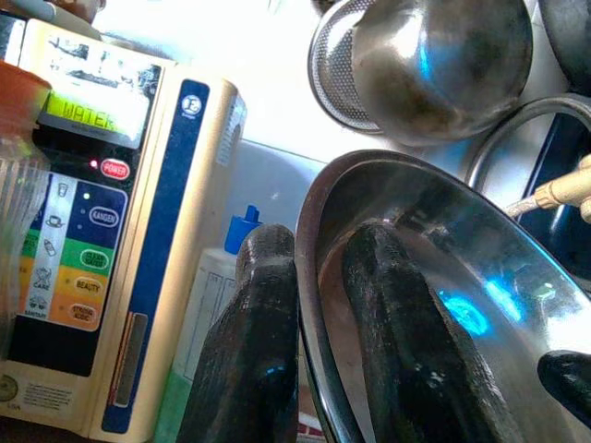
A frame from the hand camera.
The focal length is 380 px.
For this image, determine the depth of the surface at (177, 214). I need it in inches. Somewhere near 9.9 in.
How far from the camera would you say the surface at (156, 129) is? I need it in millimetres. It's roughly 245 mm from the lens.
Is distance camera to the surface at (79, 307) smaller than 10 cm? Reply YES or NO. NO.
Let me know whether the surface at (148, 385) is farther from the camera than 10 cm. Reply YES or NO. YES.
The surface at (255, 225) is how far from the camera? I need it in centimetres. Somewhere near 26.4 cm.
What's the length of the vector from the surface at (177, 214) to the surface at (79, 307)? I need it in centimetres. They're about 9.1 cm apart.
